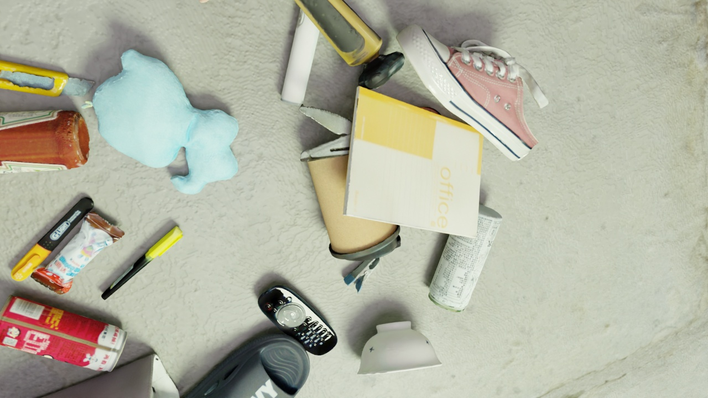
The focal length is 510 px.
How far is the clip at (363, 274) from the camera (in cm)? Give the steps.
Edges: (379, 258), (356, 291)
True size parallel to the image plane ≈ 5.5 cm
Size in pixels = √((379 − 356)² + (291 − 258)²) = 40 px
Distance from the camera = focal length × true size ÷ size in pixels = 510 × 5.5 ÷ 40 = 70.1 cm
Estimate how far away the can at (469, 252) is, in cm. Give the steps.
Edges: (483, 205), (443, 308)
True size parallel to the image plane ≈ 15.3 cm
Size in pixels = √((483 − 443)² + (308 − 205)²) = 110 px
Distance from the camera = focal length × true size ÷ size in pixels = 510 × 15.3 ÷ 110 = 70.9 cm
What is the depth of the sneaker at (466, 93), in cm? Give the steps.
Edges: (398, 33), (536, 143)
True size parallel to the image plane ≈ 20.8 cm
Size in pixels = √((536 − 398)² + (143 − 33)²) = 176 px
Distance from the camera = focal length × true size ÷ size in pixels = 510 × 20.8 ÷ 176 = 60.3 cm
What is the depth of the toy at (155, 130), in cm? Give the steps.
Edges: (105, 80), (234, 175)
True size parallel to the image plane ≈ 17.0 cm
Size in pixels = √((234 − 105)² + (175 − 80)²) = 160 px
Distance from the camera = focal length × true size ÷ size in pixels = 510 × 17.0 ÷ 160 = 54.2 cm
